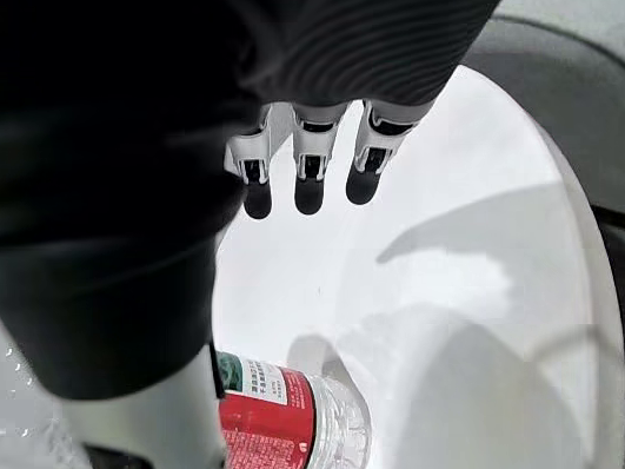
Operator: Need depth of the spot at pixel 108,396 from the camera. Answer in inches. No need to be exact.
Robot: 2 in
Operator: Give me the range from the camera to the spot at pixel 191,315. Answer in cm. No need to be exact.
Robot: 6 cm
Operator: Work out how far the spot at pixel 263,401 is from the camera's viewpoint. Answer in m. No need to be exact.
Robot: 0.18 m
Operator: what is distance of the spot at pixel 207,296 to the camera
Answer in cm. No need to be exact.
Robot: 6 cm
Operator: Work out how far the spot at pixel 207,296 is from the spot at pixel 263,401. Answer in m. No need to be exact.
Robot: 0.14 m
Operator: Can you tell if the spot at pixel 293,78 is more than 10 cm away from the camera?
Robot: no
